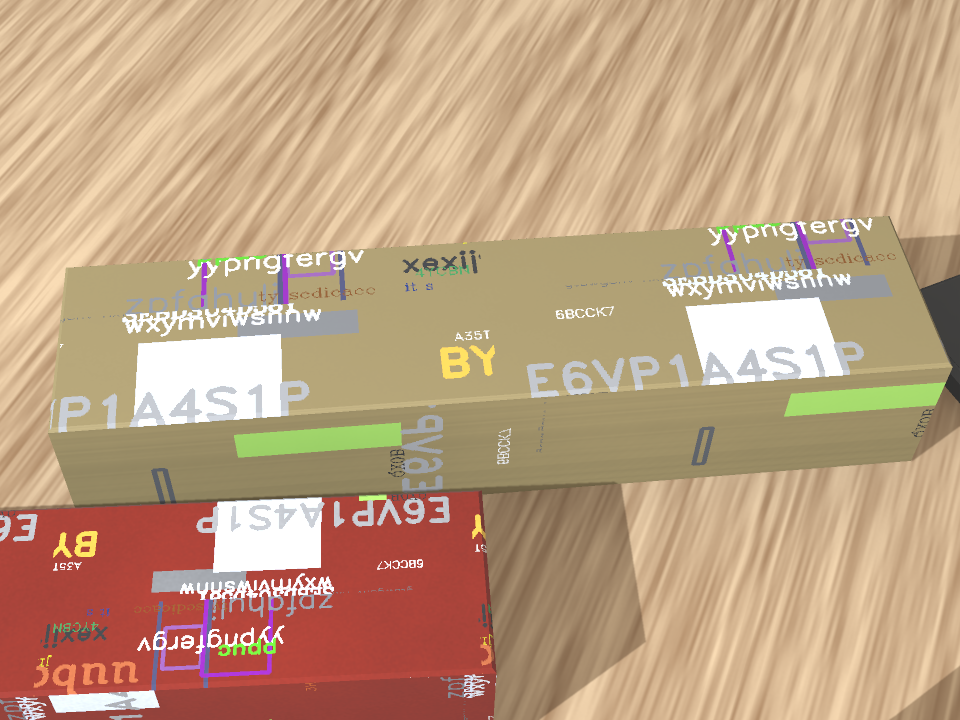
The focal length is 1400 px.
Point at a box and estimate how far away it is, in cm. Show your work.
Location: (494, 365)
Edges: (52, 395), (940, 339)
Apparent size = √((940 - 52)² + (395 - 339)²) = 890 px
Actual size ≈ 19.6 cm
Depth = focal length × actual size / apparent size = 1400 × 19.6 / 890 = 30.8 cm
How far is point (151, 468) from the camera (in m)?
0.307
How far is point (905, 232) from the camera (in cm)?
38.9
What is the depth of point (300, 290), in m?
0.320
